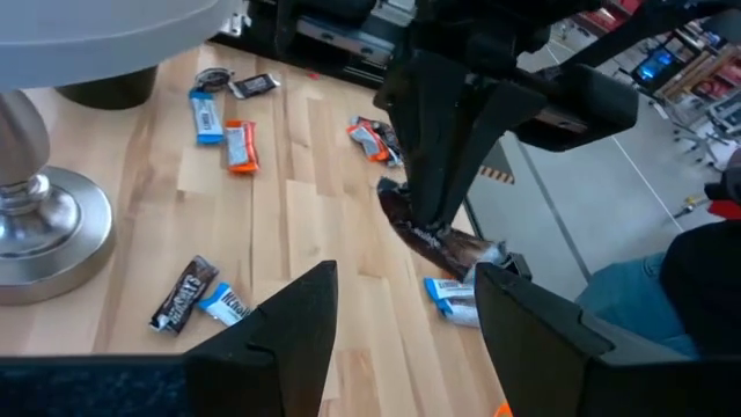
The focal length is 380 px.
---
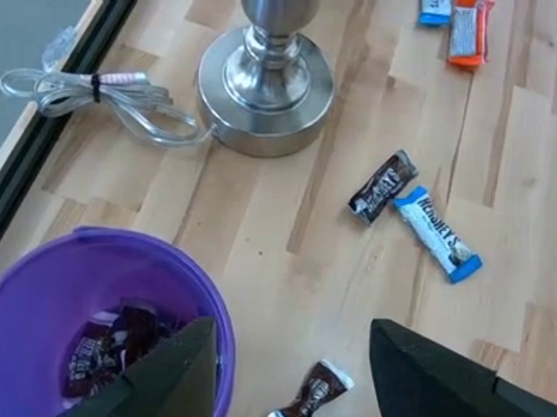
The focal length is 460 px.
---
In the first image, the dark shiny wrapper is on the left.
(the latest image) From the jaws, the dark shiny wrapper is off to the right as seen in the photo.
